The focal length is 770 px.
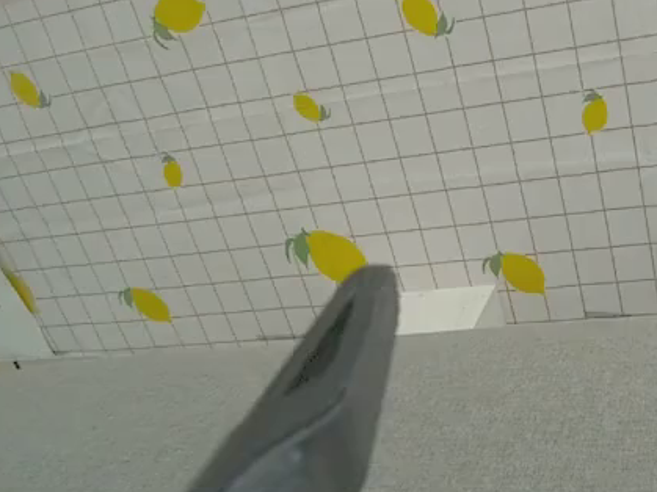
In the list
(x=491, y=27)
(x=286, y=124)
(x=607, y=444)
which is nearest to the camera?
(x=607, y=444)

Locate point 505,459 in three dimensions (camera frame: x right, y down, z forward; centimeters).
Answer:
(7.6, 9.3, 33.1)

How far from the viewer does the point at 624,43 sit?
0.78 m

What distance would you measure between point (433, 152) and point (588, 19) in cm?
24.8

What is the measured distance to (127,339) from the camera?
50.90 inches

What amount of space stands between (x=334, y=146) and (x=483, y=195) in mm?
198

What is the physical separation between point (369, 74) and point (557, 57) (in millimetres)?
228

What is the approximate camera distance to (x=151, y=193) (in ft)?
3.77

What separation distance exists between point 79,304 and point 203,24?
0.53 m

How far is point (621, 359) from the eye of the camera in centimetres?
37.7

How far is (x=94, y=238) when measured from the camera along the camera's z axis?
4.035ft

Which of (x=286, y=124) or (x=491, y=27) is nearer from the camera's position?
(x=491, y=27)

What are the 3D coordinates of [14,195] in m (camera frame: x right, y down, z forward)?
(-0.440, -0.075, 1.254)

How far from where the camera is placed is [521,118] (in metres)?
0.87

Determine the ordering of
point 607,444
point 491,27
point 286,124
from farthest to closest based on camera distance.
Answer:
1. point 286,124
2. point 491,27
3. point 607,444

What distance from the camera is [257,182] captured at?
3.498 ft

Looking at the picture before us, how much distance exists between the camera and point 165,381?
1.745 feet

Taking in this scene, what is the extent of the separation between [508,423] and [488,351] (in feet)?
0.27

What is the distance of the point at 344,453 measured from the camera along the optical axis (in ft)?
0.29

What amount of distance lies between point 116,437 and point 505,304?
61.2 centimetres

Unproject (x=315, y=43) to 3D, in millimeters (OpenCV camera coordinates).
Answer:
(-12, -241, 942)
